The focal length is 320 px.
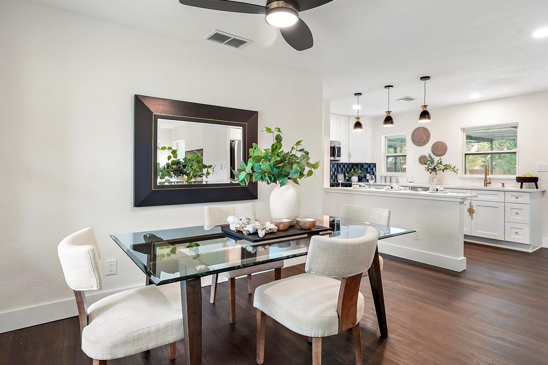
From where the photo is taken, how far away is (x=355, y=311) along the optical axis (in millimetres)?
1717

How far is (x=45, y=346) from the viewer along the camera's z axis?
85.8 inches

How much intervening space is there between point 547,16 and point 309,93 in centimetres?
237

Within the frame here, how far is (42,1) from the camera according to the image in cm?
238

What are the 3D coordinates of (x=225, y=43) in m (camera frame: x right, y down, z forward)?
(-0.47, -1.36, 3.12)

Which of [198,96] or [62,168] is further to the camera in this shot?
[198,96]

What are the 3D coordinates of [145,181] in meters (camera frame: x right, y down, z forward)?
(-1.14, -0.01, 2.88)

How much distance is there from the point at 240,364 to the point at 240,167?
77.4 inches

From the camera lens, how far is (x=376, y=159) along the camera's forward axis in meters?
7.40

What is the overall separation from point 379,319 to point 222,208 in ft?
4.81

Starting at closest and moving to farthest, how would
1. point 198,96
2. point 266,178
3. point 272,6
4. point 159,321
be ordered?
1. point 159,321
2. point 272,6
3. point 266,178
4. point 198,96

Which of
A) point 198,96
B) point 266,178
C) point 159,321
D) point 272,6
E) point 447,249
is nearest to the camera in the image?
point 159,321

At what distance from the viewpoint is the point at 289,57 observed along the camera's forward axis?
139 inches

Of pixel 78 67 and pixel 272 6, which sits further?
pixel 78 67

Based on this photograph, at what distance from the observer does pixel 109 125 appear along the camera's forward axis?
2.73 meters

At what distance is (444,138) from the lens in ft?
20.4

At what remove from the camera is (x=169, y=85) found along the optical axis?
9.89ft

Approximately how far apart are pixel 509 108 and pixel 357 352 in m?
5.38

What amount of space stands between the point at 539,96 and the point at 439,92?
1551 mm

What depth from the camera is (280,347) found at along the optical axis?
2139 millimetres

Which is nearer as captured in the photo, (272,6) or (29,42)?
(272,6)

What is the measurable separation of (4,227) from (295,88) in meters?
3.13

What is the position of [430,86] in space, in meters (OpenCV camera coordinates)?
(2.31, -1.41, 4.68)
